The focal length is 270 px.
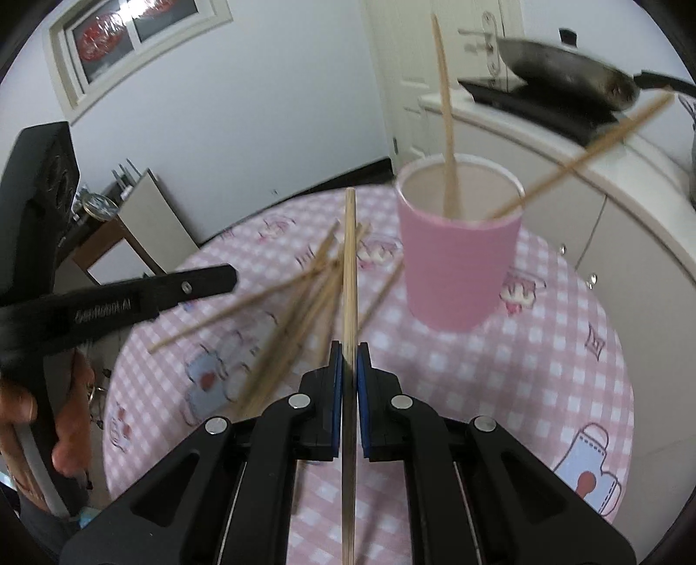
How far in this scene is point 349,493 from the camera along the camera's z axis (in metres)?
0.090

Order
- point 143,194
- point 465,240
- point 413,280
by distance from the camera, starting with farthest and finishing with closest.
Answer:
point 143,194, point 413,280, point 465,240

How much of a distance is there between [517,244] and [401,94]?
1.342m

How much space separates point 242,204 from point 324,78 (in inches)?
35.17

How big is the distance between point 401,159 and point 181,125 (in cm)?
132.0

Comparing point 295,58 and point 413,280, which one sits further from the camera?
point 295,58

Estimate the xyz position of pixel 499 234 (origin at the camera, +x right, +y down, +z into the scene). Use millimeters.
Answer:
(77, -24, 119)

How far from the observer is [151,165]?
107.8 cm

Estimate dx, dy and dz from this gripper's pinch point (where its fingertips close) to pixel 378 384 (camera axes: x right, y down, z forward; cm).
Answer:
(1.0, 0.0, -3.8)

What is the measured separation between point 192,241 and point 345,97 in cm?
122.8

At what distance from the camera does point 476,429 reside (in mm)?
63

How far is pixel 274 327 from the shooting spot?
0.787 ft

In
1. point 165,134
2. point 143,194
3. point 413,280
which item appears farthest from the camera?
point 165,134

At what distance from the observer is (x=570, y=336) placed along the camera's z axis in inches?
6.42

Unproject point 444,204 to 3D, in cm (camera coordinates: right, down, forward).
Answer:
(6.9, -5.6, 17.5)

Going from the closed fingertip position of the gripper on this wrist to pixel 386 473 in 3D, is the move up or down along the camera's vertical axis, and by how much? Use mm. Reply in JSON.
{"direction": "down", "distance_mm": 88}

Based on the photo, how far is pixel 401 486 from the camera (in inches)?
5.29

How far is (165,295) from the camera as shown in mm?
101

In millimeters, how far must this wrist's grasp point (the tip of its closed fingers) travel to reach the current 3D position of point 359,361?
24

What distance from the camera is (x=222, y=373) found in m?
0.218

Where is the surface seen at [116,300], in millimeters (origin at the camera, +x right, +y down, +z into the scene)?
(-81, 6, 68)

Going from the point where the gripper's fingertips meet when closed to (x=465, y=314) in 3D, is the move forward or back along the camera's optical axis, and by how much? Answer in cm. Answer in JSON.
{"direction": "forward", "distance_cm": 4.6}

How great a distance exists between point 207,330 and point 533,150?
470 mm

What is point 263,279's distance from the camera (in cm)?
28.5

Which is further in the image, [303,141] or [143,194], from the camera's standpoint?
[303,141]

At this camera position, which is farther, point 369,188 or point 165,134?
point 165,134

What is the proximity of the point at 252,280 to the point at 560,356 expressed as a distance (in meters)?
0.308
